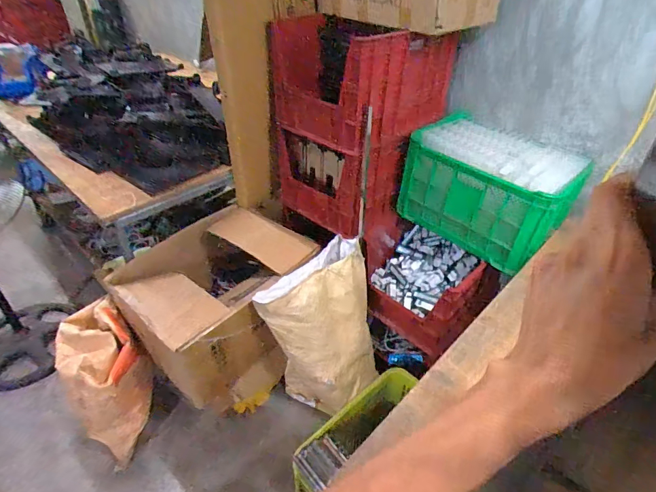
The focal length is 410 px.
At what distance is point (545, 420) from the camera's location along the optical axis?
0.233 metres

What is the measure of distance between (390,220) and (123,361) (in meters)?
1.054

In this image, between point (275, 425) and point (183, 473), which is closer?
point (183, 473)

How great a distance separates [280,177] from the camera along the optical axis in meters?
1.573

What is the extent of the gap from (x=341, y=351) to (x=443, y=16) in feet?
3.466

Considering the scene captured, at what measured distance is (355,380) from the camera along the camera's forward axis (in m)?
1.470

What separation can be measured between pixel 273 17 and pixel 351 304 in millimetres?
949

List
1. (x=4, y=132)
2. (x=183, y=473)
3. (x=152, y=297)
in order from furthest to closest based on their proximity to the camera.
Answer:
(x=4, y=132) → (x=183, y=473) → (x=152, y=297)

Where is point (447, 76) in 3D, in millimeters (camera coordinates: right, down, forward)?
(423, -601, 1439)

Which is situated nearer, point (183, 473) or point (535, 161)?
point (535, 161)

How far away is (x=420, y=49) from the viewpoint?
126.6 cm

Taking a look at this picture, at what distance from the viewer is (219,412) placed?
1459 mm

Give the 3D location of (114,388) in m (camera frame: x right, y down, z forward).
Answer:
(-0.710, 0.473, 1.348)

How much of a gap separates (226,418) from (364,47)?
52.15 inches

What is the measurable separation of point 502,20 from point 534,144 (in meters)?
0.409

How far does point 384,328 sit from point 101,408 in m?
1.047

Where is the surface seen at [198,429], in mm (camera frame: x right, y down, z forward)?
(-455, 646, 1427)

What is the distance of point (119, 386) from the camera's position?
1354 mm

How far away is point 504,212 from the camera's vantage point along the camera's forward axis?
4.006ft

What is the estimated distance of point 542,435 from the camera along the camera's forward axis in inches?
9.19

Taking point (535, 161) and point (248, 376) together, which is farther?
point (248, 376)

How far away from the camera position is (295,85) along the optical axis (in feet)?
4.634

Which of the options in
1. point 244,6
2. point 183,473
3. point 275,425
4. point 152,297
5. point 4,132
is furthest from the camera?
point 4,132
